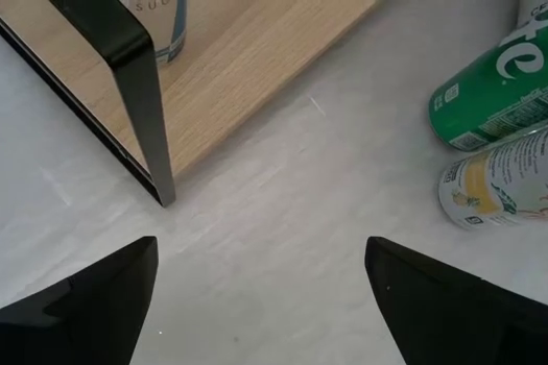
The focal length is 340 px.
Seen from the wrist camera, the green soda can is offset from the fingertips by 0.17 meters right.
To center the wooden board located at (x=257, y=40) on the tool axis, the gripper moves 0.01 meters right and 0.07 meters up.
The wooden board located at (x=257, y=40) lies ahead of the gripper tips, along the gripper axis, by 0.15 meters.
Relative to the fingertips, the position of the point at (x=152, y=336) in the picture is lower.
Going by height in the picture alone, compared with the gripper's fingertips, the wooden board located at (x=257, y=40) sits higher.
